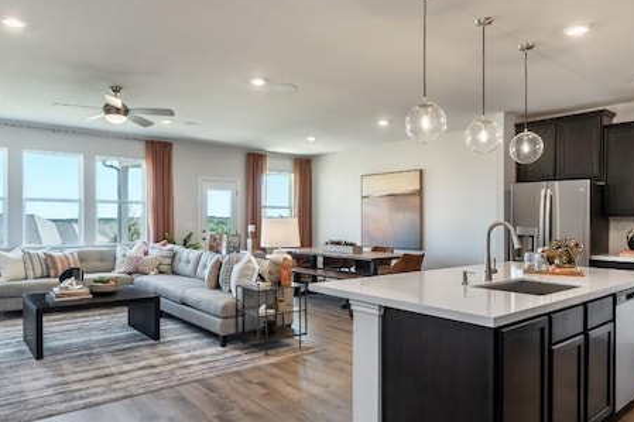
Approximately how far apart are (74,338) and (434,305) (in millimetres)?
4139

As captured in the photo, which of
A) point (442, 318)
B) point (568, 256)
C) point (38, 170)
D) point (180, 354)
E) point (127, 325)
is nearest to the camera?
point (442, 318)

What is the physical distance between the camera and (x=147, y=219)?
7640mm

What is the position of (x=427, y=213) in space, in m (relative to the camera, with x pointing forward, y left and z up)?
(7.55, -1.74, -0.06)

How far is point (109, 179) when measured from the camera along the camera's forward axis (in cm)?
739

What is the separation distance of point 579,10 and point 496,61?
38.8 inches

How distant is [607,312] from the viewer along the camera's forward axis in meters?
2.81

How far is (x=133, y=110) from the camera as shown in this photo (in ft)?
15.5

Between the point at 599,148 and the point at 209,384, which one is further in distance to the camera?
the point at 599,148

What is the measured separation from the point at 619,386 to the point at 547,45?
2.55 meters

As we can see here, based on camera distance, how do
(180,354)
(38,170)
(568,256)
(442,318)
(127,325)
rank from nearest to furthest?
(442,318), (568,256), (180,354), (127,325), (38,170)

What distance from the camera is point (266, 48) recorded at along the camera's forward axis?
3.81 meters

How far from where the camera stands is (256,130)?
7149 mm

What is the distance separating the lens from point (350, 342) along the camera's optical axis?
475 cm

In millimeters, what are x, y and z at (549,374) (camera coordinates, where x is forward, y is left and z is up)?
(2262, -1112, -788)

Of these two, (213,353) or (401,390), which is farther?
(213,353)

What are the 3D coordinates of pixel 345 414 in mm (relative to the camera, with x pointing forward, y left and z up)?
(2977, -181, -1322)

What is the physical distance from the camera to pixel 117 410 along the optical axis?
9.74 feet

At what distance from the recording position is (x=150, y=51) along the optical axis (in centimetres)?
382

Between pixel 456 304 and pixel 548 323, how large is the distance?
0.48 metres

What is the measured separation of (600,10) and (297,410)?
330cm

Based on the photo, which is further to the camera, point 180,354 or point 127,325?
point 127,325

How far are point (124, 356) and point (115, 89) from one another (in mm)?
2662
